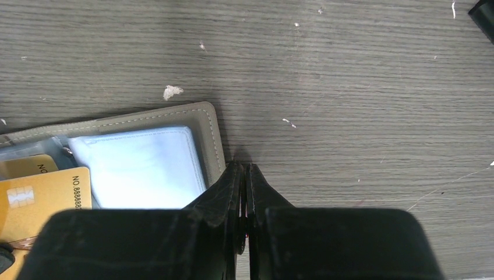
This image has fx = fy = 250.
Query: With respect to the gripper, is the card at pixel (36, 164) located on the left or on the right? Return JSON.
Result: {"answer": "left"}
